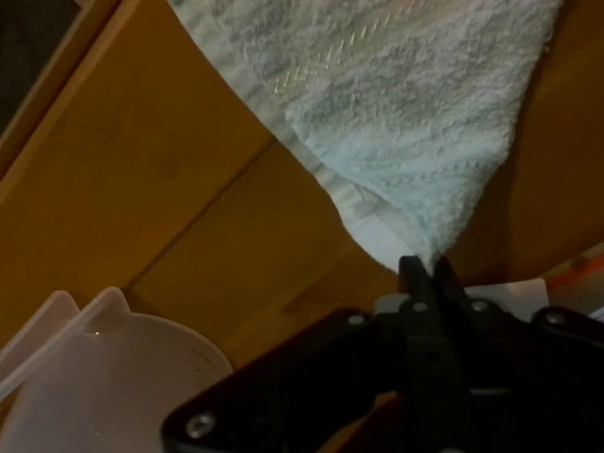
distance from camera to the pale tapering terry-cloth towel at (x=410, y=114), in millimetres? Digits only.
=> 203
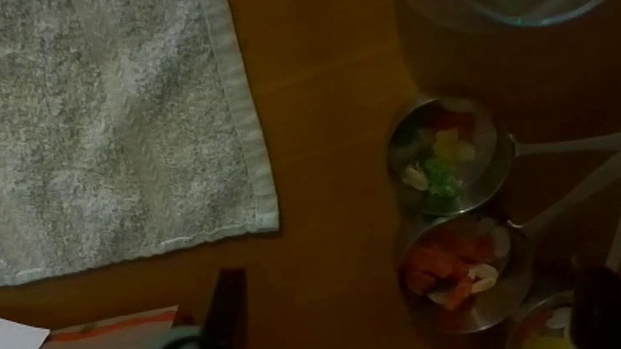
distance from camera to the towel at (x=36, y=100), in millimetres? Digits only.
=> 324
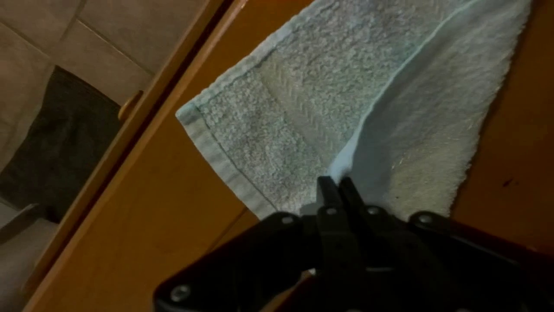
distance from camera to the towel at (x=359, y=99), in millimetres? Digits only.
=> 197
